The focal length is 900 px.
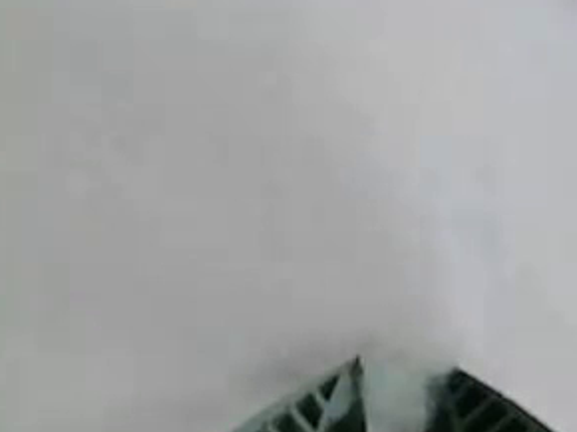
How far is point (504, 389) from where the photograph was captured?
12.6 centimetres

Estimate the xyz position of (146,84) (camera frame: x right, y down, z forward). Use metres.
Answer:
(-0.019, -0.017, 0.124)

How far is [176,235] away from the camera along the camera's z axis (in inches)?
5.04

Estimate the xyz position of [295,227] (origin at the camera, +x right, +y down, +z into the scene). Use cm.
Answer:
(0.1, 0.2, 12.5)

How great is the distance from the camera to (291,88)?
0.121 m

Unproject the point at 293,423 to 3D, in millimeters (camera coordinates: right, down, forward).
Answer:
(1, 26, 112)

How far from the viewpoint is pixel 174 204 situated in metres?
0.127

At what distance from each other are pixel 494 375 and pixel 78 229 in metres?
0.062

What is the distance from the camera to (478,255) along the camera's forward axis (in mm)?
122

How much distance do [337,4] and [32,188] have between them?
49mm

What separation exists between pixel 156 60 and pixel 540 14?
0.051 metres

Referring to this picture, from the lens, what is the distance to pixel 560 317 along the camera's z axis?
0.122 metres

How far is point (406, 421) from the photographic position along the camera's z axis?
12.7 centimetres

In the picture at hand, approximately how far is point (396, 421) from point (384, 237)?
0.027m

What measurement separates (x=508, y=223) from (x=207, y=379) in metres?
0.048

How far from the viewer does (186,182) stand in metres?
0.126

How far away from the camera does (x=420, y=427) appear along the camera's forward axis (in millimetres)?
127

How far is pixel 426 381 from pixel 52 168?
6.0 cm
